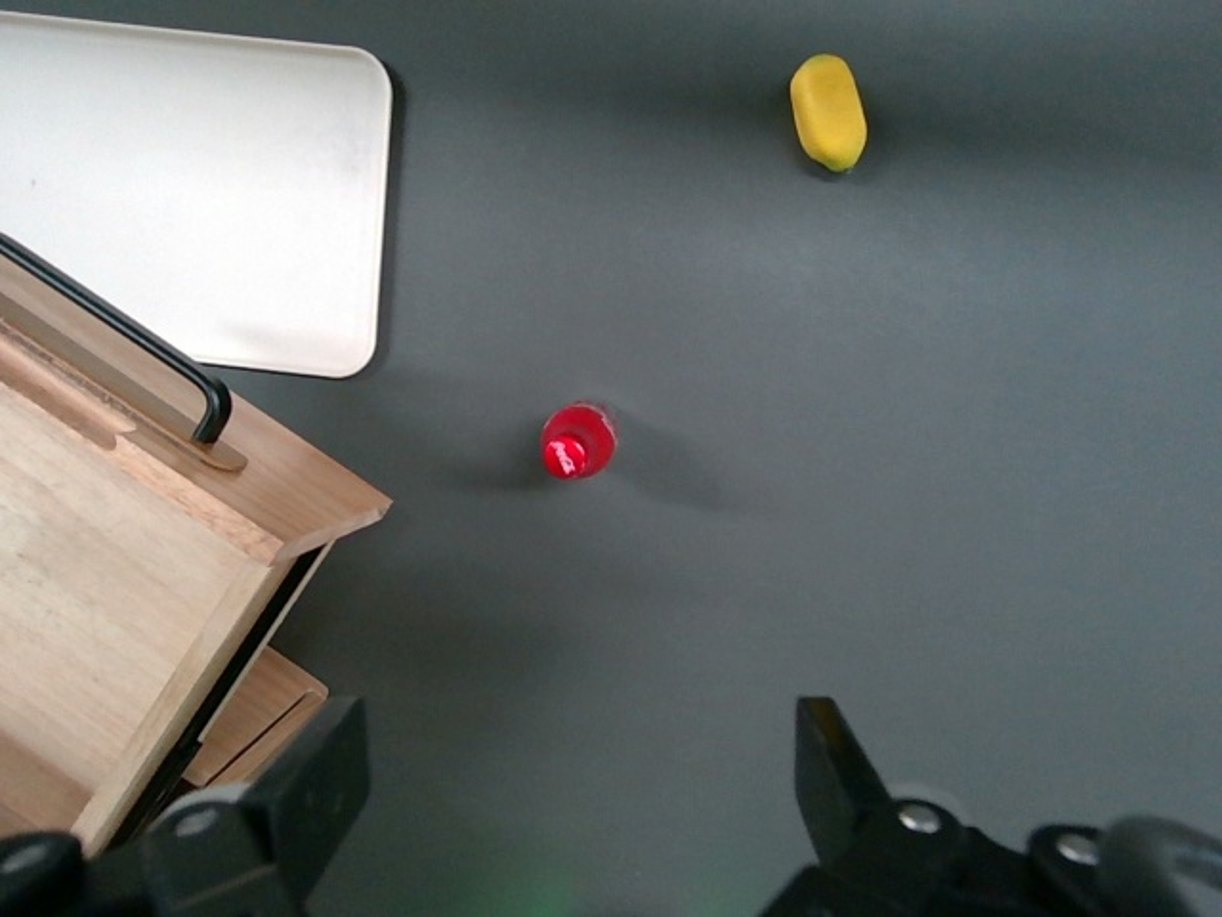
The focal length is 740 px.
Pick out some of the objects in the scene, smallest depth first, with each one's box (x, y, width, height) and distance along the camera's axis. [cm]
wooden drawer box: [0, 239, 390, 613]; 42.9 cm
red bottle: [542, 403, 75, 77]; 47.1 cm
yellow object: [790, 53, 77, 119]; 56.4 cm
white tray: [0, 13, 391, 363]; 62.5 cm

